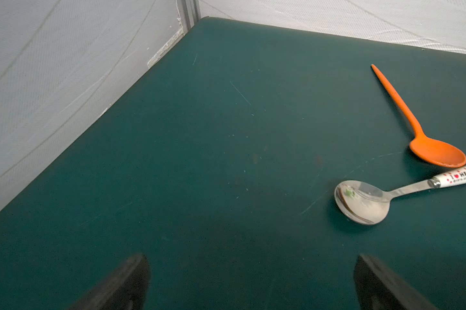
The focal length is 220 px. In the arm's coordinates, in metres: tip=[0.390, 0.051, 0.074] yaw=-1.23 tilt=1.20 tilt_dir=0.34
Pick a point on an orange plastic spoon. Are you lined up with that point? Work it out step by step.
Orange plastic spoon: pixel (432, 150)
Where the gripper would land if lowered straight down: (253, 296)
Error right in the picture ≈ 0.169 m
Error up in the picture ≈ 0.107 m
Picture right, in the arm's axes = (cos(yaw), sin(yaw)) = (cos(-1.23), sin(-1.23)) = (0.334, -0.942)
Picture up, in the arm's axes = (-sin(yaw), cos(yaw)) = (0.942, 0.334)
Move = error right × picture right + error up × picture up = 0.169 × (0.334, -0.942) + 0.107 × (0.942, 0.334) = (0.157, -0.123) m
Goal = tip + move = (0.390, 0.051) + (0.157, -0.123) = (0.547, -0.072) m
Distance to move = √(0.157² + (-0.123)²) = 0.199 m
Lined up (within 0.02 m)? 0.199 ≥ 0.02, so no
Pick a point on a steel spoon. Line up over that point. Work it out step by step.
Steel spoon: pixel (363, 202)
Where the gripper would land if lowered straight down: (253, 296)
Error right in the picture ≈ 0.084 m
Error up in the picture ≈ 0.054 m
Picture right, in the arm's axes = (cos(yaw), sin(yaw)) = (cos(-1.23), sin(-1.23)) = (0.334, -0.942)
Picture up, in the arm's axes = (-sin(yaw), cos(yaw)) = (0.942, 0.334)
Move = error right × picture right + error up × picture up = 0.084 × (0.334, -0.942) + 0.054 × (0.942, 0.334) = (0.079, -0.061) m
Goal = tip + move = (0.390, 0.051) + (0.079, -0.061) = (0.469, -0.010) m
Distance to move = √(0.079² + (-0.061)²) = 0.100 m
Already lined up (within 0.02 m)? 0.100 ≥ 0.02, so no
